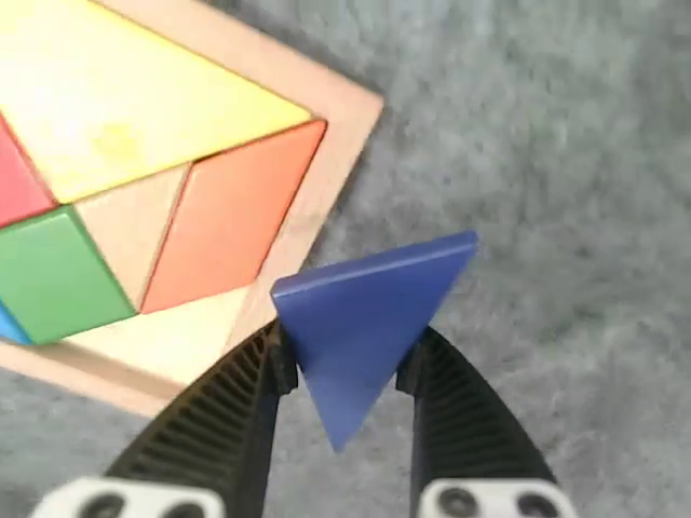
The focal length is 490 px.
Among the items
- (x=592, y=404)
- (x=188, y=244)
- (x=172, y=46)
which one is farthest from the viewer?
(x=592, y=404)

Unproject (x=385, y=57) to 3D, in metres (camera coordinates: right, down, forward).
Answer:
(0.011, -0.047, 0.119)

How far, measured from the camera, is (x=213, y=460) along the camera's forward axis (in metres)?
0.081

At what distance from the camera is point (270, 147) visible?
120 millimetres

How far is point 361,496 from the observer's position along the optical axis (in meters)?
0.188

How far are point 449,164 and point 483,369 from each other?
0.231 ft

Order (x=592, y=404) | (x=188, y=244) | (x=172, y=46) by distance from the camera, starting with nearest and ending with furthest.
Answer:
(x=172, y=46), (x=188, y=244), (x=592, y=404)

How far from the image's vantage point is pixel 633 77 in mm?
120

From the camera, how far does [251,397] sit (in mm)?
97

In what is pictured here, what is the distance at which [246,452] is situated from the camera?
3.31 inches

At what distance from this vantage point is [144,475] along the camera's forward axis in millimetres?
78

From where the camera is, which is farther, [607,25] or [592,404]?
[592,404]

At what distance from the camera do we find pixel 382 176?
13.1cm

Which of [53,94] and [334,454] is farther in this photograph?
[334,454]

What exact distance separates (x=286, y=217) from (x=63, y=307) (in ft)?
0.238

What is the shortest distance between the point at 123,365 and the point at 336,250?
7.9 cm

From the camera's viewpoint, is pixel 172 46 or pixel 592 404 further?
pixel 592 404

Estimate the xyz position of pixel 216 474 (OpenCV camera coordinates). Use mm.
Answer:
(-20, 35, 79)

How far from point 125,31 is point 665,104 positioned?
0.426ft

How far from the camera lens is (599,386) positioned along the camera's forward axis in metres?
0.161

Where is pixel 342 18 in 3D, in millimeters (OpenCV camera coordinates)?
(1, -55, 115)

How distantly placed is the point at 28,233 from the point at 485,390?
0.400ft

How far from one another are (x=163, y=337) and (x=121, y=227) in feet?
0.127
